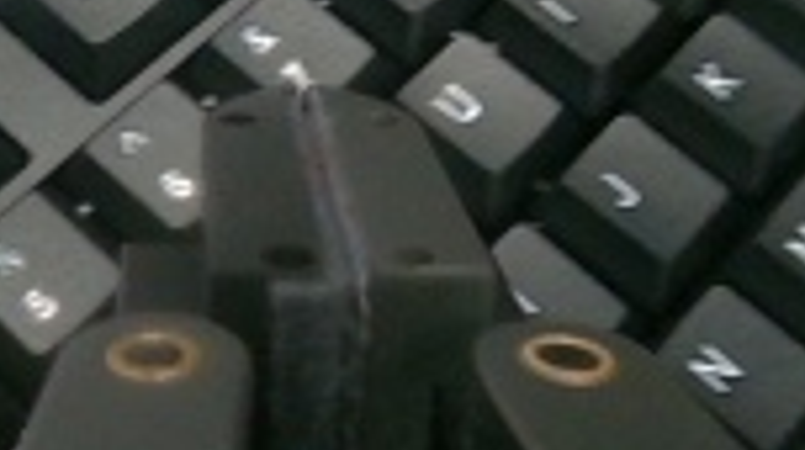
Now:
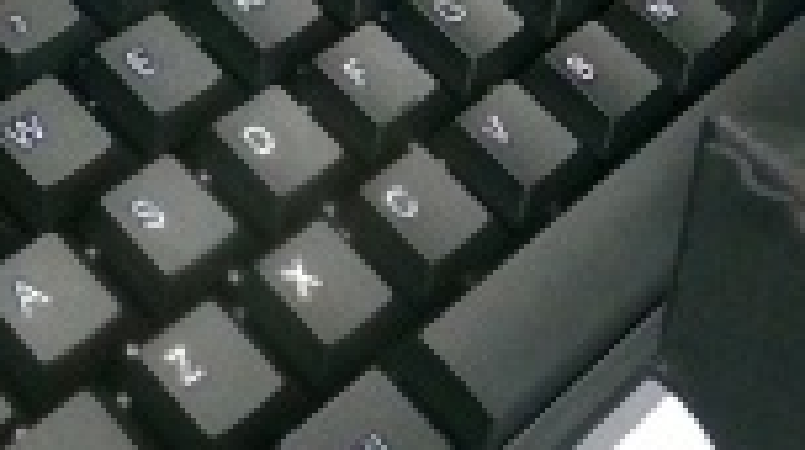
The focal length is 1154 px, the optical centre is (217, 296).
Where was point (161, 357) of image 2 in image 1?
out of view
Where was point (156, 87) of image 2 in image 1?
out of view
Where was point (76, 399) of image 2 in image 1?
out of view
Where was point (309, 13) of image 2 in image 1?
out of view
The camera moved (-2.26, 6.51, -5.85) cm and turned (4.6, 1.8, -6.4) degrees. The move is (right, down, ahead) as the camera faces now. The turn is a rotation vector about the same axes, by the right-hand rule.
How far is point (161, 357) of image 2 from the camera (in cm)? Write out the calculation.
In image 1: out of view, so can't triangulate
Depth ≈ 13.8 cm
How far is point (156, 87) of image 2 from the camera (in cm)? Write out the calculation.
In image 1: out of view, so can't triangulate
Depth ≈ 15.4 cm
